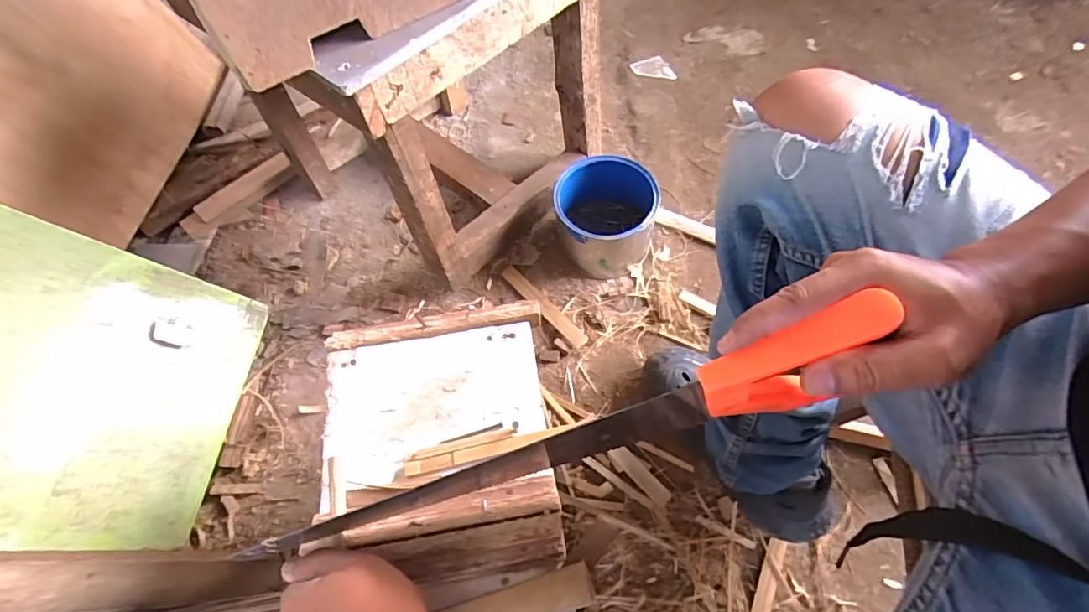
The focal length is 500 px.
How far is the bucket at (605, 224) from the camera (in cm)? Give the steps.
Endpoints: (605, 154), (605, 279)
Physical span ≈ 19.7 cm
Span in the image = 279 − 154 = 125 px
Depth = focal length × physical span / span in the image = 500 × 19.7 / 125 = 78.8 cm
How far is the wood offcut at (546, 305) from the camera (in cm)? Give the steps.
Endpoints: (505, 267), (583, 346)
Physical span ≈ 17.2 cm
Span in the image = √((583 − 505)² + (346 − 267)²) = 111 px
Depth = focal length × physical span / span in the image = 500 × 17.2 / 111 = 77.5 cm
